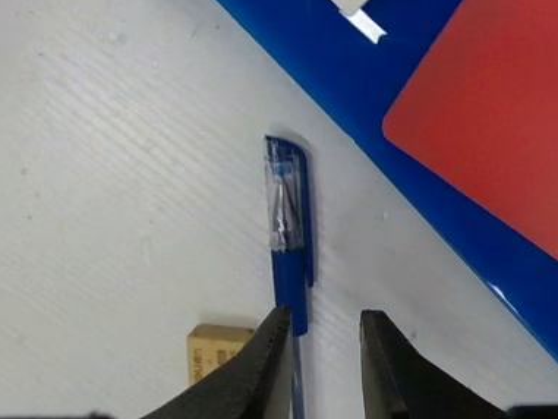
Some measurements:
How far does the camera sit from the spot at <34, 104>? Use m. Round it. The spot at <34, 104> appears at a camera distance of 0.20 metres.
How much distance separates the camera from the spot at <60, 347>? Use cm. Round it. Measured from the camera, the spot at <60, 347> is 22 centimetres away.
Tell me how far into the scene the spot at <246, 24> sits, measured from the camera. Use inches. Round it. The distance from the camera to the spot at <246, 24> is 7 inches.
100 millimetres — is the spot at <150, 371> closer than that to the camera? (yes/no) no
